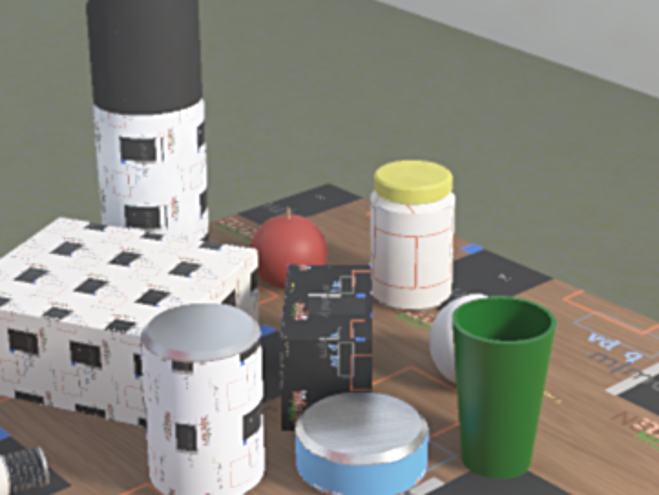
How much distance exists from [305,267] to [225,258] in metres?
0.06

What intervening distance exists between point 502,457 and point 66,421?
30.3 centimetres

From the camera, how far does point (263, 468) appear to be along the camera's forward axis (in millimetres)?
925

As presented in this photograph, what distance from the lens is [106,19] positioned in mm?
1080

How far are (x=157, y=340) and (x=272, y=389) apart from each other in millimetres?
182

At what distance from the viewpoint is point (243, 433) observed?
2.897 feet

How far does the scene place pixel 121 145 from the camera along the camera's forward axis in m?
1.12

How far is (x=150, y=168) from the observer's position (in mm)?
1124

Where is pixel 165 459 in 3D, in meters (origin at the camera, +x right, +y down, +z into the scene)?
(-0.102, 0.132, 0.886)

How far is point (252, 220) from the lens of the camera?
1311 millimetres

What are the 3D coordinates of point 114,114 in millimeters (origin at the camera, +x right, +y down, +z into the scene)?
(-168, -104, 1111)

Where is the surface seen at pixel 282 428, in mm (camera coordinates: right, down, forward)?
(-33, 124, 976)

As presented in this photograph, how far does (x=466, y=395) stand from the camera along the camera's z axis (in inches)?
35.68

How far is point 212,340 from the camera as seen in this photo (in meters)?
0.86

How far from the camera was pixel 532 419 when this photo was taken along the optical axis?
910 mm
